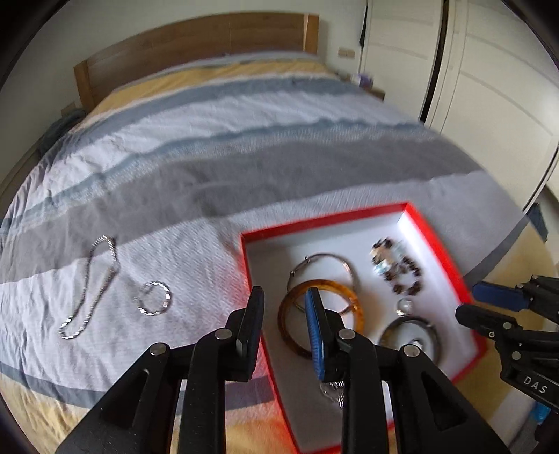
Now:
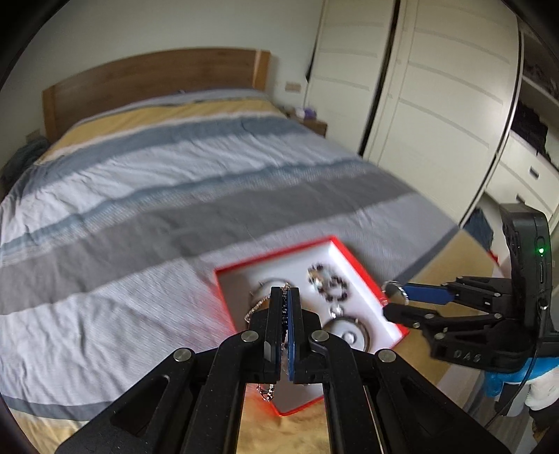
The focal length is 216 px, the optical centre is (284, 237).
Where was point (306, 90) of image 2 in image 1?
[361, 57]
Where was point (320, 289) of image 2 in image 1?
[386, 274]
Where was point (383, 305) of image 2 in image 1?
[460, 304]
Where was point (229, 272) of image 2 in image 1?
[262, 239]
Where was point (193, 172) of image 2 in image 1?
[233, 123]
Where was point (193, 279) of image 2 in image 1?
[213, 245]
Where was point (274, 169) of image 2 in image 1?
[331, 124]
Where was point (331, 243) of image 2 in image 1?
[404, 213]
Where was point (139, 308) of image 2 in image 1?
[141, 279]
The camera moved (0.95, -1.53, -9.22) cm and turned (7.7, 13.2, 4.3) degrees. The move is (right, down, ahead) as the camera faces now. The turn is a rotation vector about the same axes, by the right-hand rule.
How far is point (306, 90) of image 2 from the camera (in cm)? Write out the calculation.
Match in image 1: (361, 57)
Lens distortion: too large to triangulate
Estimated depth ≈ 173.3 cm
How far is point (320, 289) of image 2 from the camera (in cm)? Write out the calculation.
Match in image 1: (386, 274)
Lens distortion: too large to triangulate
Estimated depth ≈ 31.5 cm
